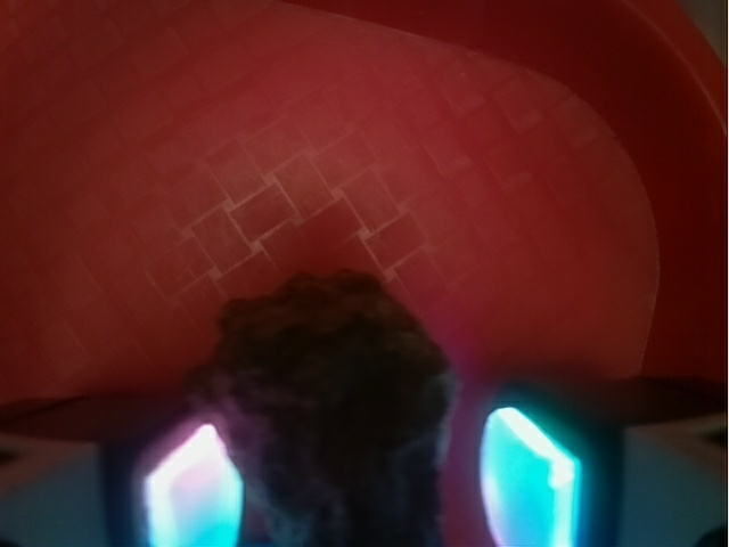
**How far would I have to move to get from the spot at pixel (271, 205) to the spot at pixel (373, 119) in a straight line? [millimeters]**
24 mm

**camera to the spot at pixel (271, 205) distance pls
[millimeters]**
68 mm

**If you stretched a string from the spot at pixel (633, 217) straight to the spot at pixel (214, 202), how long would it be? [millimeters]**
81 mm

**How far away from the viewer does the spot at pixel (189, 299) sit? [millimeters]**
67 mm

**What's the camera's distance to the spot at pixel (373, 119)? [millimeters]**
68 mm

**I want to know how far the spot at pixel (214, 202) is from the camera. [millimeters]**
67 mm

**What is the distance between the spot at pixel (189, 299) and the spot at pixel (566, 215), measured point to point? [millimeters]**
73 mm

